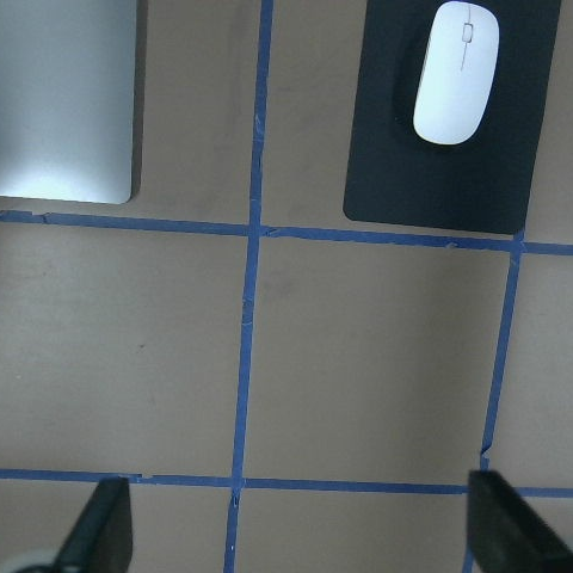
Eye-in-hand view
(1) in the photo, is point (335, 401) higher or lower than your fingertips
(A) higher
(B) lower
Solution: (A) higher
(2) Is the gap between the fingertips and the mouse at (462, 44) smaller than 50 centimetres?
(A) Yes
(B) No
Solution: (A) Yes
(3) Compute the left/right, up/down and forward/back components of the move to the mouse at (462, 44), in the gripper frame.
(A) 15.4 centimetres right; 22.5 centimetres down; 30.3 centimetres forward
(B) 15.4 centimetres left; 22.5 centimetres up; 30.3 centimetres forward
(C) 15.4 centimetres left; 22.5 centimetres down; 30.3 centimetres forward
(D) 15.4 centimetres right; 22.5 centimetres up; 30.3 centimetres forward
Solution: (D) 15.4 centimetres right; 22.5 centimetres up; 30.3 centimetres forward
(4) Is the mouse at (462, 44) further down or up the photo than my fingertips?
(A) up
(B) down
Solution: (A) up
